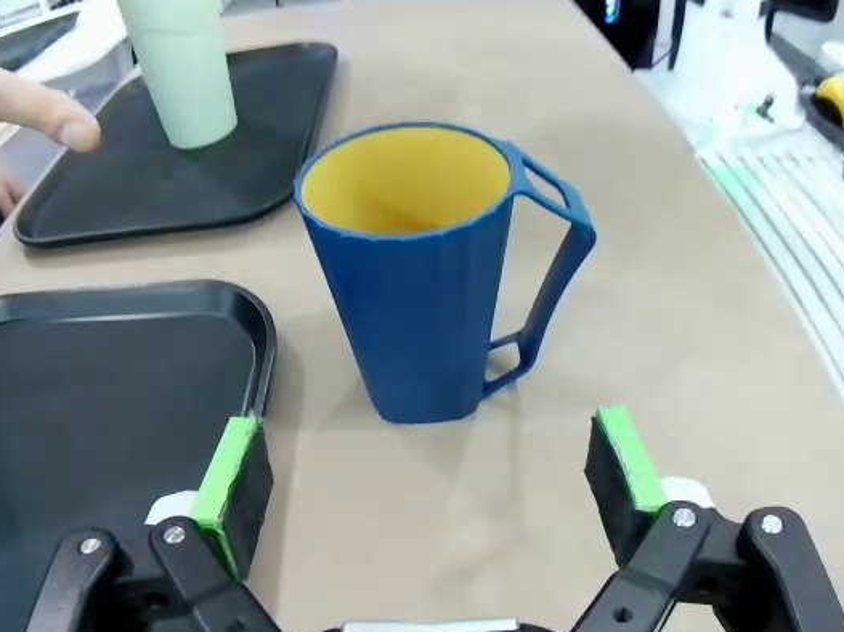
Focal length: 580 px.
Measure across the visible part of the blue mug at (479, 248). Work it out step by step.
Actual size: about 9.7 cm
Edges: (336, 303), (585, 208)
Size in the image = sqrt((585 - 336)^2 + (303 - 208)^2) = 267 px
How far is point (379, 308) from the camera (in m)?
0.199
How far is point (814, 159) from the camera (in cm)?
68.1
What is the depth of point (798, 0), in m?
2.051
